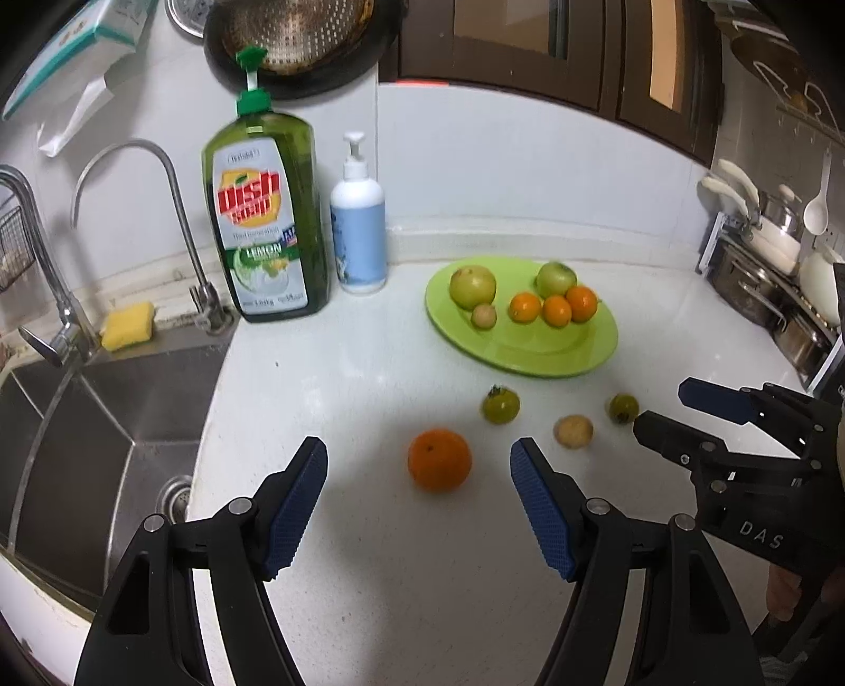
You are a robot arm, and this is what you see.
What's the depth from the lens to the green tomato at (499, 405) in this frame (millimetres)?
From the lens, the green tomato at (499, 405) is about 232 mm away.
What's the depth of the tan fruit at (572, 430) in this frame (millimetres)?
From the lens, the tan fruit at (572, 430) is about 219 mm away.
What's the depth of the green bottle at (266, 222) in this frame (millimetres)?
From the lens, the green bottle at (266, 222) is about 255 mm away.
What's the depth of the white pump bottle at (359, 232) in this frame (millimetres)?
From the lens, the white pump bottle at (359, 232) is about 317 mm away.
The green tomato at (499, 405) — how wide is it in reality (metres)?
Side to side, the width of the green tomato at (499, 405) is about 0.028 m.
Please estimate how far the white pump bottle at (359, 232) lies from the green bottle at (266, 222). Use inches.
Going straight from the white pump bottle at (359, 232) to the green bottle at (266, 222) covers 3.9 in.
